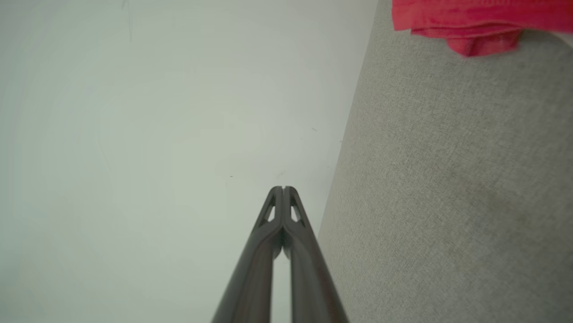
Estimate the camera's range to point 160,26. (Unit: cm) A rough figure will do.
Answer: It's about 37 centimetres away.
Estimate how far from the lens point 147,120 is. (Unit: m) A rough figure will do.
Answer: Estimated at 0.39 metres.
